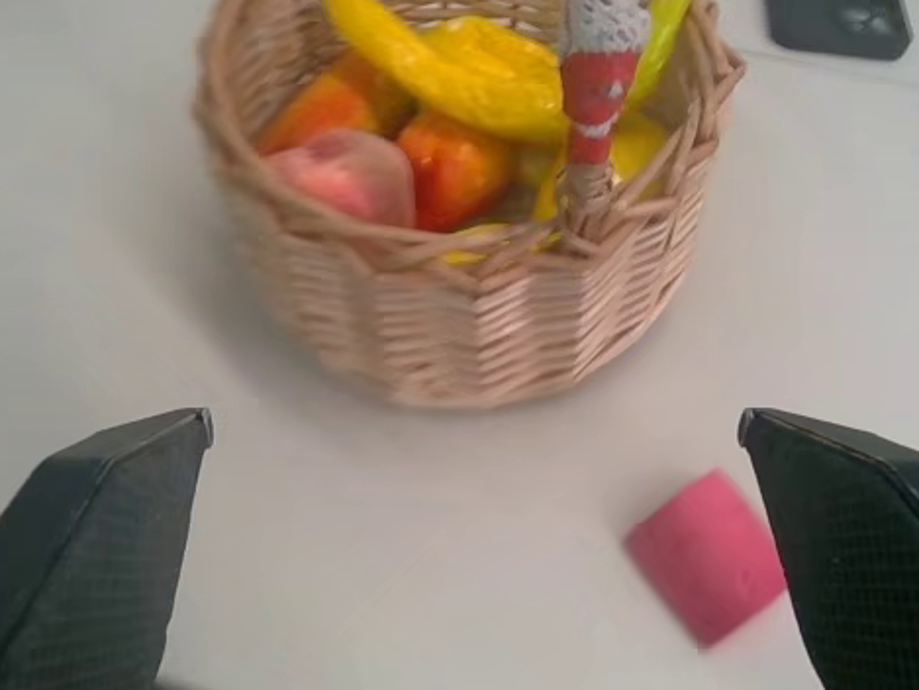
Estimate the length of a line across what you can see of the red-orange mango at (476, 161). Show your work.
True size: about 4.2 cm
Edge pixels: (415, 177), (512, 153)
Size in the image = sqrt((512 - 415)^2 + (177 - 153)^2) = 100 px
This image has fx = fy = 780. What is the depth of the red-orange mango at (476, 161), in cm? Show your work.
Distance = focal length * true size / size in the image = 780 * 4.2 / 100 = 32.8 cm
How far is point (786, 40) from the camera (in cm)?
43.3
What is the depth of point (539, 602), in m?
0.28
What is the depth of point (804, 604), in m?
0.09
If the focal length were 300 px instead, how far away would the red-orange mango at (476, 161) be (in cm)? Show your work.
Distance = focal length * true size / size in the image = 300 * 4.2 / 100 = 12.6 cm
